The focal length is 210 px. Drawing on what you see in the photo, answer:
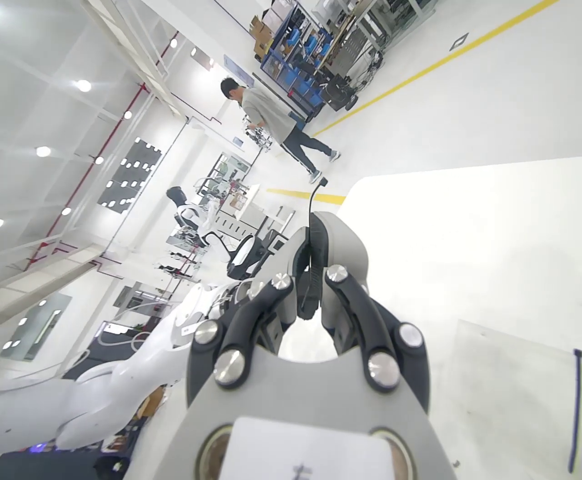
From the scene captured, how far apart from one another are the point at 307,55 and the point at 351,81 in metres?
1.103

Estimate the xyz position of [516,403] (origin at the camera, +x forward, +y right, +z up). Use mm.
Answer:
(198, 204, -176)

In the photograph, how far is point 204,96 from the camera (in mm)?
5938

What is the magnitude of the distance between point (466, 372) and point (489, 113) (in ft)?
5.123

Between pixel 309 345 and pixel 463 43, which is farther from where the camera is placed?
pixel 463 43

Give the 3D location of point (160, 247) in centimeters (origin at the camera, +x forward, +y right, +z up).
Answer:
(592.8, -433.4, -65.4)

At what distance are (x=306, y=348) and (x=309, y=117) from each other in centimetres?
579.2

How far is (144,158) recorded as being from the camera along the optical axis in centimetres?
574.6

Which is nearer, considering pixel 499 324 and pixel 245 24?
pixel 499 324

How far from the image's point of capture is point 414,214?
41.2 centimetres

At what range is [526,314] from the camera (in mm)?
223

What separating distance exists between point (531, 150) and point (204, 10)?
5.952m

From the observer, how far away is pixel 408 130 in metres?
1.771

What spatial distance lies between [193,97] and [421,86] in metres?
6.319

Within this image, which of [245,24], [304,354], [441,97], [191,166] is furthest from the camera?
[191,166]

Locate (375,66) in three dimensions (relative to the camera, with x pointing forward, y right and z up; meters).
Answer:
(3.225, 1.064, 2.519)

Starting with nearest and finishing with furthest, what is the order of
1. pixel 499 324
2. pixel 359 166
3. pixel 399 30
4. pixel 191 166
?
pixel 499 324
pixel 359 166
pixel 399 30
pixel 191 166

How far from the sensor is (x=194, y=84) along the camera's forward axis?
18.975 ft

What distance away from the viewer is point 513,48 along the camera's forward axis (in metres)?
1.304

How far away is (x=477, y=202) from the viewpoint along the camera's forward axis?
328mm

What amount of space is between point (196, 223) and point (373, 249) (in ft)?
8.785

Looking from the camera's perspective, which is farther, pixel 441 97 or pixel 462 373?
pixel 441 97

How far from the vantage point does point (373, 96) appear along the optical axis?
9.100 feet
